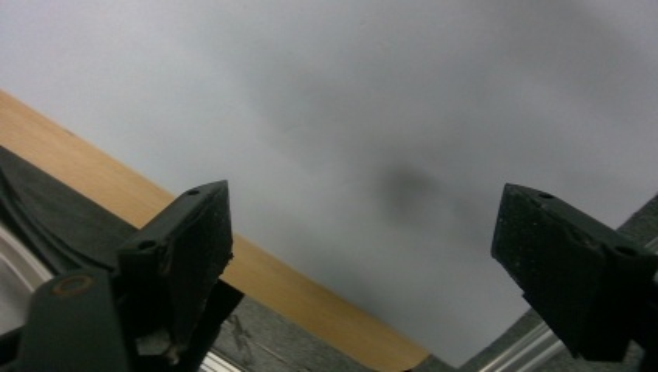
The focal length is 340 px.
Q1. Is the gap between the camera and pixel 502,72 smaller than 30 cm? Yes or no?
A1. yes

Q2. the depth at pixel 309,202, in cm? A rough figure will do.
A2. 16 cm, roughly.

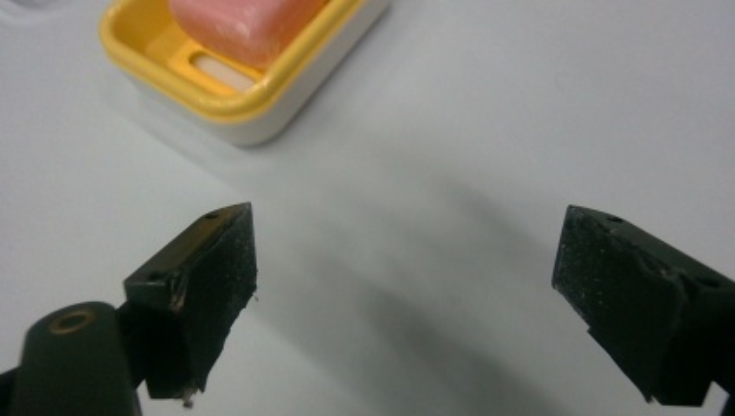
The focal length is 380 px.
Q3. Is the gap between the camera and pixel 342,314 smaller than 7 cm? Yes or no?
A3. no

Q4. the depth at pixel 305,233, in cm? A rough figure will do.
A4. 17 cm, roughly.

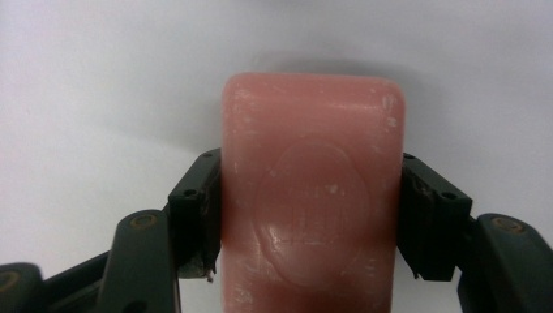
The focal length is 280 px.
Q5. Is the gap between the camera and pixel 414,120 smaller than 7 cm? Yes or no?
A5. no

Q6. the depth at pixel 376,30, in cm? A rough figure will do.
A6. 11 cm, roughly.

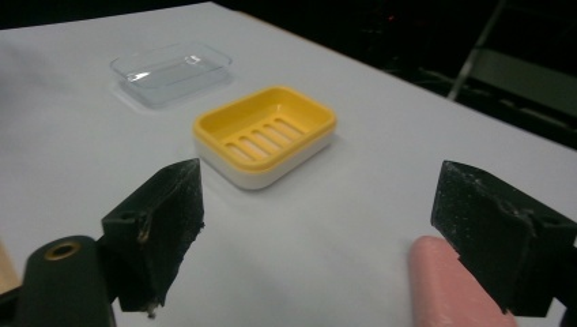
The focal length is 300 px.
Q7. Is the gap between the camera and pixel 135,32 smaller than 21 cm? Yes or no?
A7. no

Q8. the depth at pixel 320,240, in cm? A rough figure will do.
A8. 23 cm, roughly.

